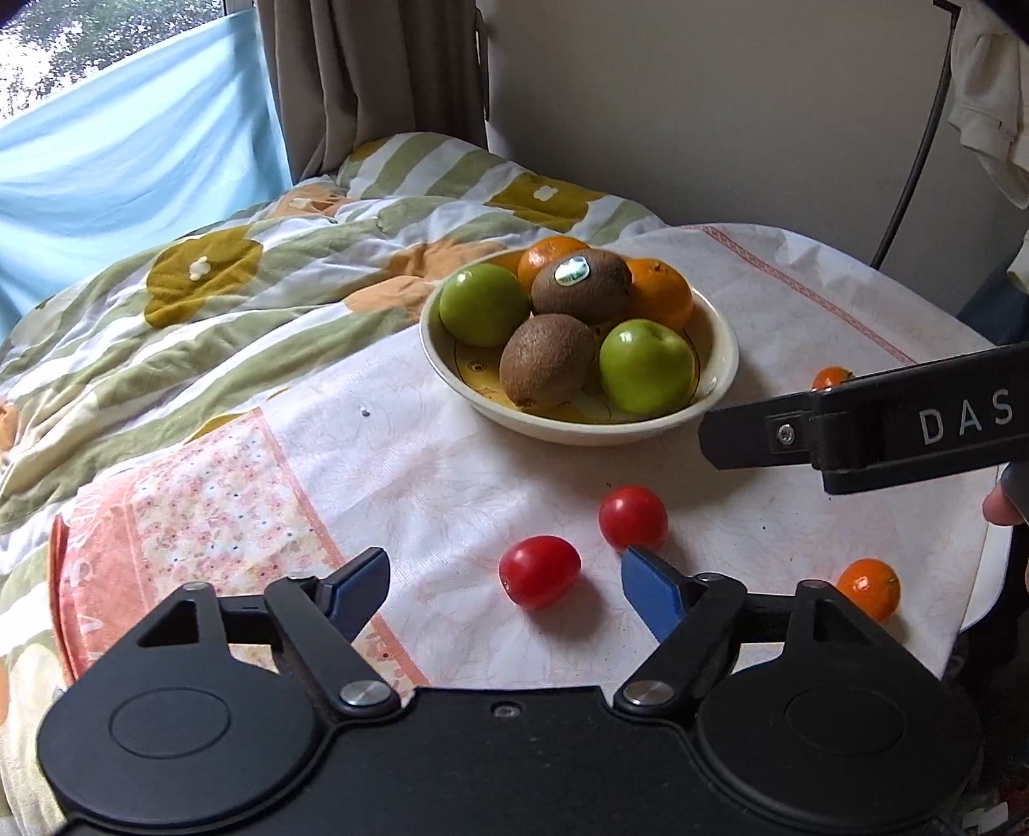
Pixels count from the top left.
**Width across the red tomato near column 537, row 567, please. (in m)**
0.034

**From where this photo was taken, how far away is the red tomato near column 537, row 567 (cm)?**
19.3

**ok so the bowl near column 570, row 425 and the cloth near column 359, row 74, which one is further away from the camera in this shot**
cloth

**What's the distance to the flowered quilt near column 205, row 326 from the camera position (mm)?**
631

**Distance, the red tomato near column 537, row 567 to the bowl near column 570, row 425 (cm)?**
7.0

